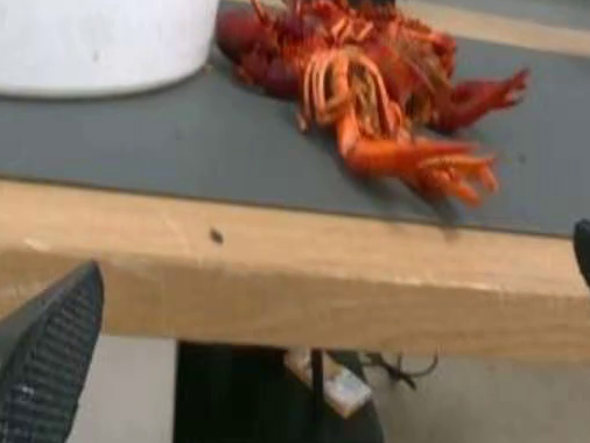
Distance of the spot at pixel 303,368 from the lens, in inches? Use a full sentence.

Relative to the camera, the spot at pixel 303,368 sits at a depth of 49.6 inches.

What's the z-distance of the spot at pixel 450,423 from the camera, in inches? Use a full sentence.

The spot at pixel 450,423 appears at a camera distance of 53.5 inches.

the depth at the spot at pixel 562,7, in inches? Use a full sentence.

Measured from the camera, the spot at pixel 562,7 is 116.0 inches away.

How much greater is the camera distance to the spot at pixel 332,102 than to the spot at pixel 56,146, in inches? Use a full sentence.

From the camera, the spot at pixel 332,102 is more distant than the spot at pixel 56,146 by 1.5 inches.

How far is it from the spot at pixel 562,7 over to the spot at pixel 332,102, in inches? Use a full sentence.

The 3D distance between the spot at pixel 562,7 and the spot at pixel 332,102 comes to 123.2 inches.

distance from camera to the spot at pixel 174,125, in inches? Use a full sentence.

As far as I can tell, the spot at pixel 174,125 is 9.7 inches from the camera.

